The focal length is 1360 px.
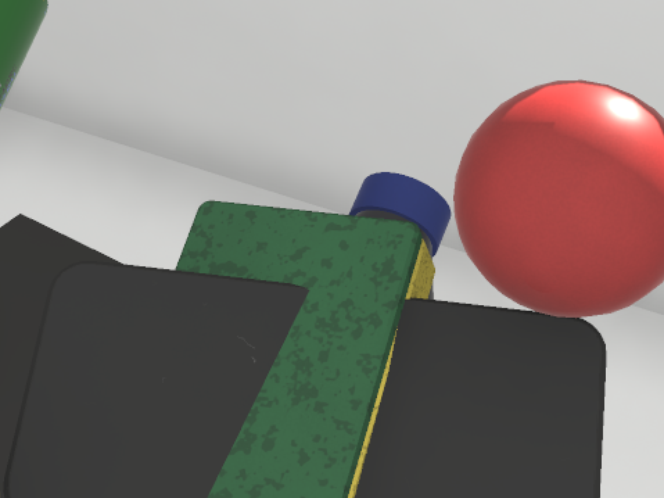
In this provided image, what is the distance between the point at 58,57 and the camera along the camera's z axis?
0.56 meters

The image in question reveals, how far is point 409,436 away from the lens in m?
0.34

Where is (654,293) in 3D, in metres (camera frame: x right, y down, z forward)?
(0.127, 0.017, 0.528)

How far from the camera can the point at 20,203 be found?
578mm

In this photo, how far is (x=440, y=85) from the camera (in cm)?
47.5

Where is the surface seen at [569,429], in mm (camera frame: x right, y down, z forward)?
(60, 46, 344)

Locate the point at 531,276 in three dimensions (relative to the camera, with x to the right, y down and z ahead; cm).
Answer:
(5.0, 0.7, 33.7)

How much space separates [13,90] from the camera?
592 millimetres

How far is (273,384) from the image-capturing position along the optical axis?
13.72 inches

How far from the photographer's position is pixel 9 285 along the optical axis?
1.554ft

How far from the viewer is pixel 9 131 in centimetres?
59.9

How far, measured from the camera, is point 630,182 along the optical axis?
0.32 meters
